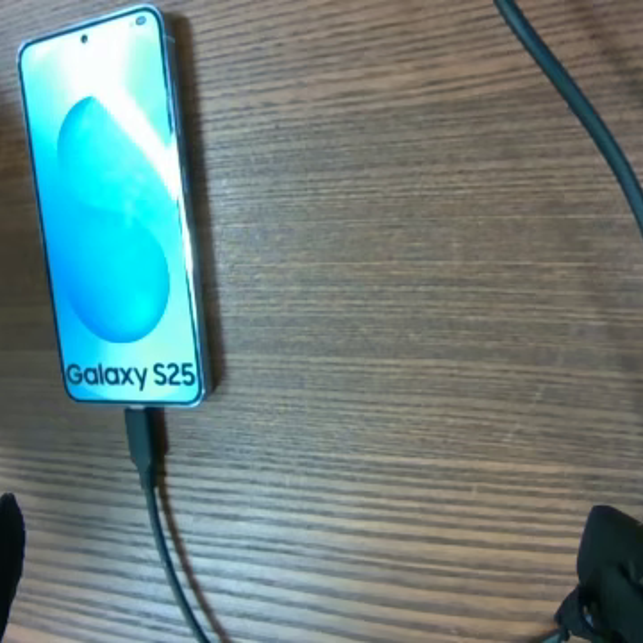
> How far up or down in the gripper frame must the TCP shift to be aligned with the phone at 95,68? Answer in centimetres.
up 6.7 cm
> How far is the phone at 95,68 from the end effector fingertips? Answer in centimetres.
19.0 cm
